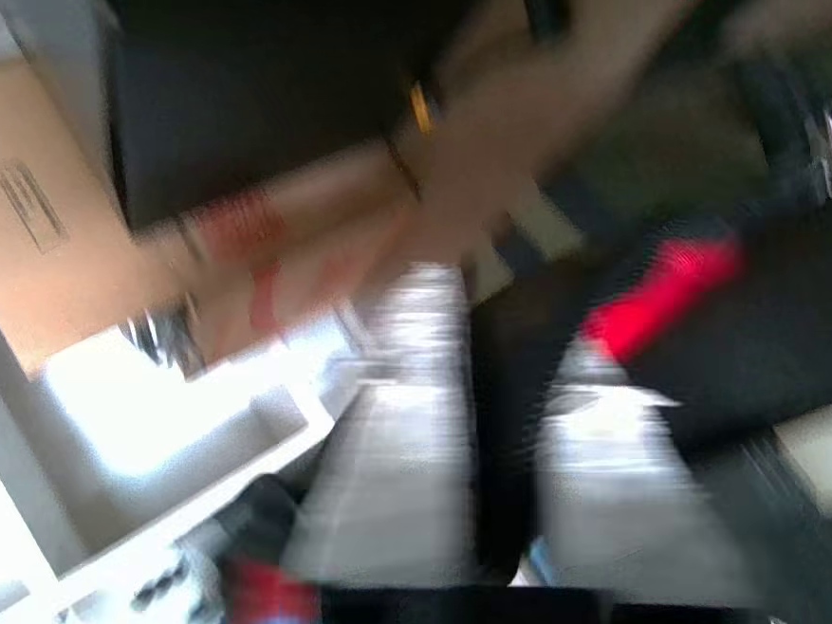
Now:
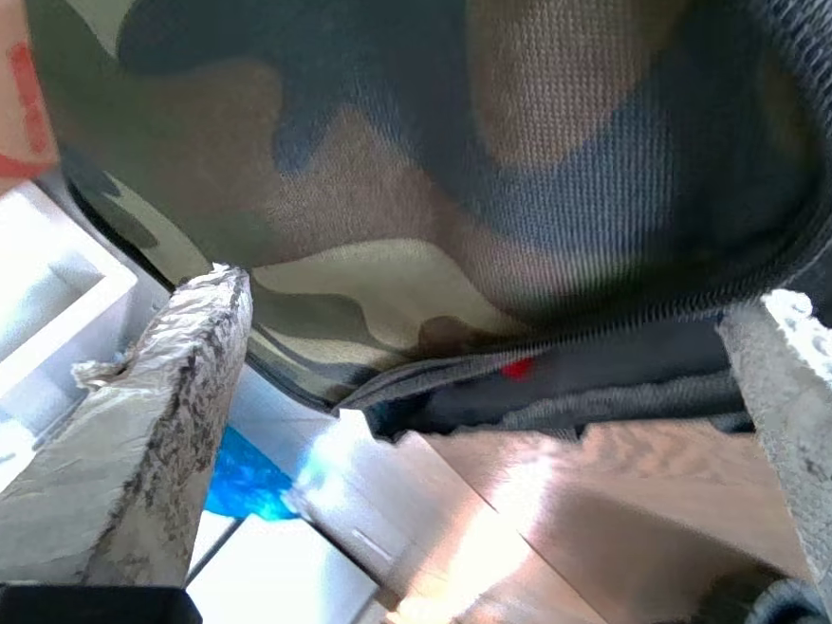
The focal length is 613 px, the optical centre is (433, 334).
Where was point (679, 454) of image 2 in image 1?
out of view
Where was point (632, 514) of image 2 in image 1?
out of view
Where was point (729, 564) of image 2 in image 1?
out of view
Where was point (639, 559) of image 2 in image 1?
out of view
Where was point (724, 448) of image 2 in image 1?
out of view
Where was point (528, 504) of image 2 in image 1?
out of view
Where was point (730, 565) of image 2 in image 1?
out of view
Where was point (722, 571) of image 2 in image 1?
out of view
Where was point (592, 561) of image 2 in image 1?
out of view
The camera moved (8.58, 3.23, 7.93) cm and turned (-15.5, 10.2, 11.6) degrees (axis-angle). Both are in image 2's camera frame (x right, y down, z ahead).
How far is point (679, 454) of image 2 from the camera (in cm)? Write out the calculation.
Match in image 1: out of view, so can't triangulate
Depth ≈ 47.1 cm
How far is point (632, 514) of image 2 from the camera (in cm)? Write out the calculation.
Match in image 1: out of view, so can't triangulate
Depth ≈ 59.4 cm
